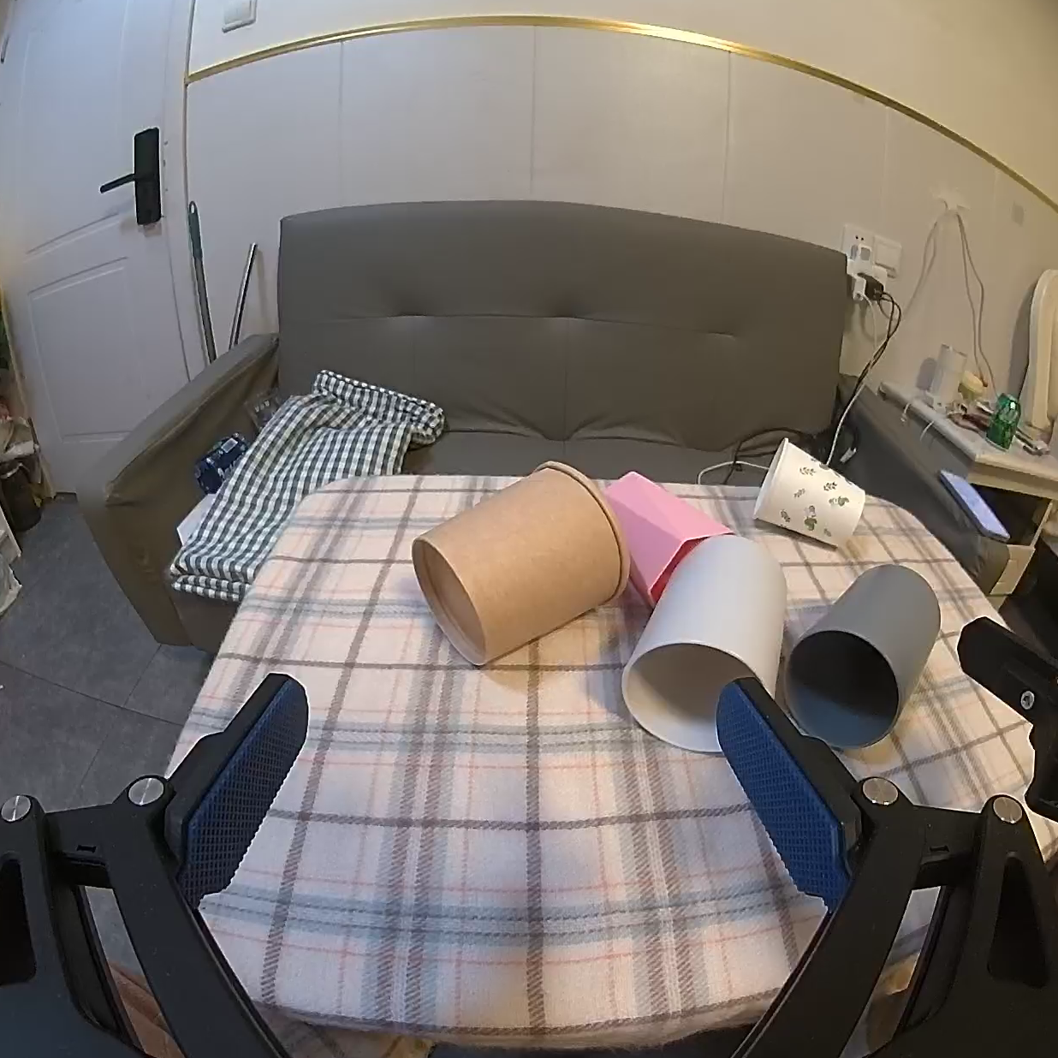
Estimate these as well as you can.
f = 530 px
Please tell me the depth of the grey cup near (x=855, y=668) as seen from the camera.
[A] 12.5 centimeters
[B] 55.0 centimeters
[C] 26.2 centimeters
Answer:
C
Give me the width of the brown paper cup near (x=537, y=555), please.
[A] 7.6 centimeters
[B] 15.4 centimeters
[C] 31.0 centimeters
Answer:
A
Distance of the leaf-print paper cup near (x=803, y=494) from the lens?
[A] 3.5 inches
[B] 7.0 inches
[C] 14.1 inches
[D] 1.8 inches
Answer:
C
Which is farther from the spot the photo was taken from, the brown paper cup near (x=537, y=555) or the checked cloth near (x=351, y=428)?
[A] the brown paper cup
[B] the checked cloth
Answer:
B
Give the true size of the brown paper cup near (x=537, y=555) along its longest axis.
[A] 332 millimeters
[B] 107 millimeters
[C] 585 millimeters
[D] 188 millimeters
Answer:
B
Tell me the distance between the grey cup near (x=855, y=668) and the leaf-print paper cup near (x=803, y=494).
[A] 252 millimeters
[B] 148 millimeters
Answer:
B
